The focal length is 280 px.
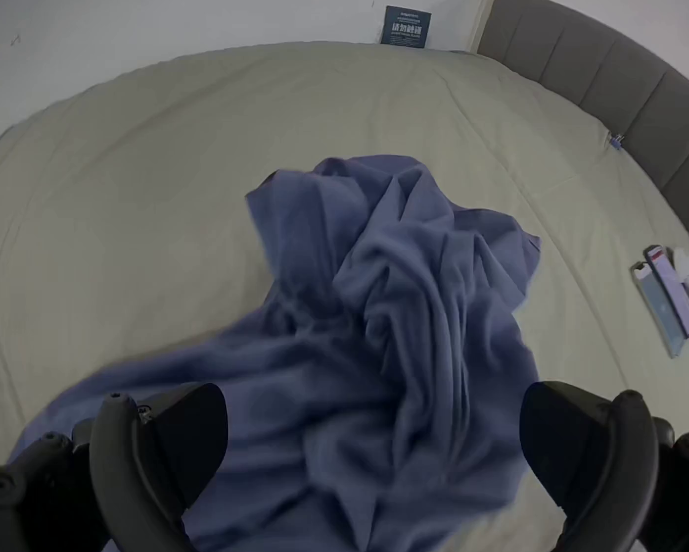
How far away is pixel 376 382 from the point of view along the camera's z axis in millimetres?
174

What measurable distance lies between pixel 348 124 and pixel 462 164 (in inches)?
7.05

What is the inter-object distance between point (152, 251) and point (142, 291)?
4.3cm

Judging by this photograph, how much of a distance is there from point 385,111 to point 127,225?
16.26 inches

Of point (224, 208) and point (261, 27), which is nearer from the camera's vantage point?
point (224, 208)

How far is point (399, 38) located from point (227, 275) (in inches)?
37.01

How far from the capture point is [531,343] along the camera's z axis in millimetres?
238

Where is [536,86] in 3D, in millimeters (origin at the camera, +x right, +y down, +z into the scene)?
(541, -538, 549)

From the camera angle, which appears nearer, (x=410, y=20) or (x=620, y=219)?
(x=620, y=219)

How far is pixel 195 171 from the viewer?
296 millimetres

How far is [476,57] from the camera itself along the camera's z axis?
27.51 inches

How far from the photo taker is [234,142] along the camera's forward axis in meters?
0.330

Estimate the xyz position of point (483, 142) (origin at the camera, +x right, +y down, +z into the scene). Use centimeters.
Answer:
(23.4, -22.6, 40.0)

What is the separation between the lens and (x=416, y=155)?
35.5cm

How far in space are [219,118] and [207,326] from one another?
0.325m

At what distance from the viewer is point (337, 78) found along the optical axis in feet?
1.548

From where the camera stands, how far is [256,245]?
257 millimetres

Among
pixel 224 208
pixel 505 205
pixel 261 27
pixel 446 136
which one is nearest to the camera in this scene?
pixel 224 208

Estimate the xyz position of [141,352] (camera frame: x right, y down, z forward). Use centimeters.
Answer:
(-17.0, 6.6, 19.3)

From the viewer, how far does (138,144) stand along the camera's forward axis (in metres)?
0.316

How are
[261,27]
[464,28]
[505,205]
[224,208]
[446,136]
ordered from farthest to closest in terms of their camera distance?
[464,28] → [261,27] → [446,136] → [505,205] → [224,208]

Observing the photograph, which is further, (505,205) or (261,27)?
(261,27)

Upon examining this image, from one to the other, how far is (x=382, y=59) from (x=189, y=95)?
0.488m
